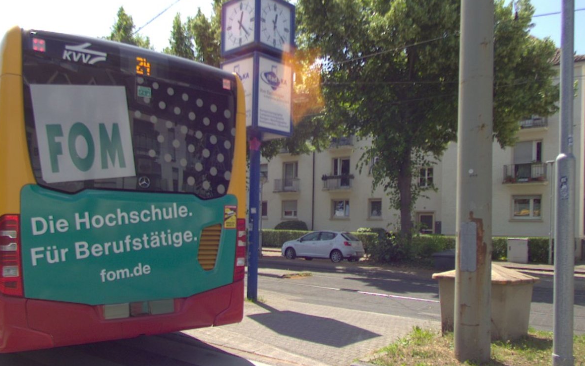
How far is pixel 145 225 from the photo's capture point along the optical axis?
15.0 ft

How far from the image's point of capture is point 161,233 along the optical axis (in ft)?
15.2

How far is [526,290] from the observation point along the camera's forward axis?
6218 millimetres

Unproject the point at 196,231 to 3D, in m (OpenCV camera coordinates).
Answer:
(-0.97, 0.47, 4.91)

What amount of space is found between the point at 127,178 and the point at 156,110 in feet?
2.25

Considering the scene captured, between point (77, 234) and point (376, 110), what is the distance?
16.4m

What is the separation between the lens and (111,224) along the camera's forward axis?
4.35m

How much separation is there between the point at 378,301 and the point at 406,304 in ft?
1.97

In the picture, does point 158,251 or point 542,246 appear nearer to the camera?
point 158,251

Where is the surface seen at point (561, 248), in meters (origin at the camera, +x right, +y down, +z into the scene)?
(2.41, 0.58, 4.57)

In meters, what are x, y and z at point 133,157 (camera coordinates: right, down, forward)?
(-1.48, -0.22, 4.53)

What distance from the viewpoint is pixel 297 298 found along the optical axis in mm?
10420

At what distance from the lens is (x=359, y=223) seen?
34.1m

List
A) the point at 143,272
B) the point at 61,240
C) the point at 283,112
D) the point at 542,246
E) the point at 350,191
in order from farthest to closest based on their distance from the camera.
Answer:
the point at 350,191
the point at 542,246
the point at 283,112
the point at 143,272
the point at 61,240

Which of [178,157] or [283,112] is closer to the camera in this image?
[178,157]

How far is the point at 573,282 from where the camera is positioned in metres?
4.49

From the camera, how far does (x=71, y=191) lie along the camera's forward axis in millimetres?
4155

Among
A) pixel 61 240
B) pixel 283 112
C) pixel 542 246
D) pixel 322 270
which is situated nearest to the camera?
pixel 61 240

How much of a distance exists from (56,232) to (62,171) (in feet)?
1.66

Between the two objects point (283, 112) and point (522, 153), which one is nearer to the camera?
point (283, 112)

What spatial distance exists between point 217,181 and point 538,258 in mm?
22487

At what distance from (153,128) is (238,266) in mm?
1682

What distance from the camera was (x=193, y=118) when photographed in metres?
5.01
